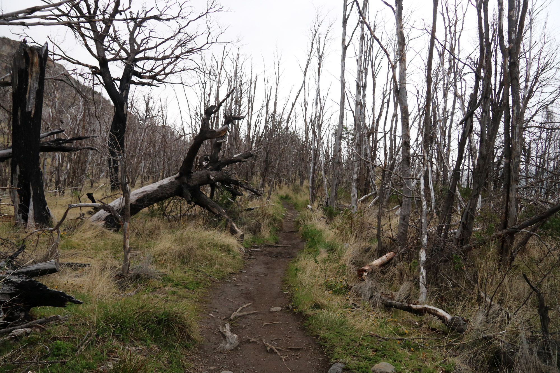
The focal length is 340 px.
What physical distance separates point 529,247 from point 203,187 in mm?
9674

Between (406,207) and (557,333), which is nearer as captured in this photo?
(557,333)

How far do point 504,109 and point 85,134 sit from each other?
571 inches

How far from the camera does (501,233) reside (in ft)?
16.6

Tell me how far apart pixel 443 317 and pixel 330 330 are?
1.44 metres

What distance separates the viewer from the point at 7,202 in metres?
7.88

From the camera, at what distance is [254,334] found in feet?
14.3

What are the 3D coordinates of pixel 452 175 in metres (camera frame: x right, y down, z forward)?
(2.85, -0.18, 5.60)

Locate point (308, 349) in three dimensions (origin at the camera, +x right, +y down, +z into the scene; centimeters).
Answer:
(34, 193, 401)

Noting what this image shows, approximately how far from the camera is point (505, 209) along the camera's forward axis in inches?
207

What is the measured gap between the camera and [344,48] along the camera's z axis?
11.9 m

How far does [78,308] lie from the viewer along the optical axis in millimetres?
3521

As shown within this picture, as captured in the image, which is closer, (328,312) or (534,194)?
(328,312)

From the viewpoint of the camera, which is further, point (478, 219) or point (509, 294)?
point (478, 219)

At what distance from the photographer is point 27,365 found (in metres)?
2.58

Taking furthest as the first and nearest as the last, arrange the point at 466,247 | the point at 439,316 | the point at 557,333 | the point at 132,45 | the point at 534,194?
the point at 132,45, the point at 534,194, the point at 466,247, the point at 439,316, the point at 557,333

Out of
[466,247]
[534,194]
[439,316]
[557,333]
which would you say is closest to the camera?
[557,333]

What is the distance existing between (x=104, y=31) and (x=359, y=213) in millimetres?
7361

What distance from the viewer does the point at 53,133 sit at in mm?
7258

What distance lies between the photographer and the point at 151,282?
5.07 m

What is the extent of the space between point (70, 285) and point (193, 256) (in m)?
2.46

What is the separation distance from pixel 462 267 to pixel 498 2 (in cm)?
461

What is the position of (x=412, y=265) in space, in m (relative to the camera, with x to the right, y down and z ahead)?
(2.15, 1.28, 5.50)
